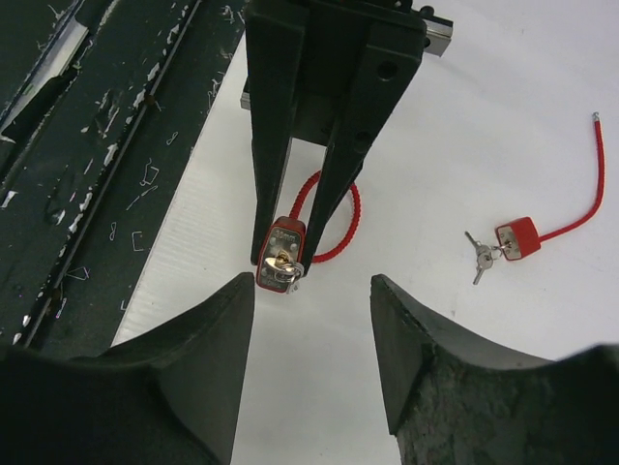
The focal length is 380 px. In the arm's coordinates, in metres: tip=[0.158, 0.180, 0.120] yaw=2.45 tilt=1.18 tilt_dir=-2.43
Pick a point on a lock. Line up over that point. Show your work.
Lock: pixel (280, 271)
Going straight down, the gripper lands at: (283, 295)
Gap right in the image ≈ -0.003 m
Gap up in the image ≈ 0.009 m
Image right, in the arm's axes = (cos(yaw), sin(yaw)) = (cos(2.45), sin(2.45)) = (-0.770, 0.638)
Image up, in the arm's axes = (-sin(yaw), cos(yaw)) = (-0.638, -0.770)
Move = gap right · image right + gap up · image up = -0.003 · (-0.770, 0.638) + 0.009 · (-0.638, -0.770) = (-0.003, -0.009) m
Target = tip + move = (0.158, 0.180) + (-0.003, -0.009) = (0.155, 0.171) m
Length of the move = √((-0.003)² + (-0.009)²) = 0.009 m
Lined up before moving (within 0.02 m)? 0.009 < 0.02, so yes
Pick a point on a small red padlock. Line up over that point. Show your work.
Small red padlock: pixel (518, 237)
Going straight down, the gripper lands at: (283, 295)
Gap right in the image ≈ 0.237 m
Gap up in the image ≈ 0.069 m
Image right, in the arm's axes = (cos(yaw), sin(yaw)) = (cos(2.45), sin(2.45)) = (-0.770, 0.638)
Image up, in the arm's axes = (-sin(yaw), cos(yaw)) = (-0.638, -0.770)
Move = gap right · image right + gap up · image up = 0.237 · (-0.770, 0.638) + 0.069 · (-0.638, -0.770) = (-0.227, 0.098) m
Target = tip + move = (0.158, 0.180) + (-0.227, 0.098) = (-0.069, 0.278) m
Length of the move = √((-0.227)² + 0.098²) = 0.247 m
Lined up before moving (within 0.02 m)? 0.247 ≥ 0.02, so no
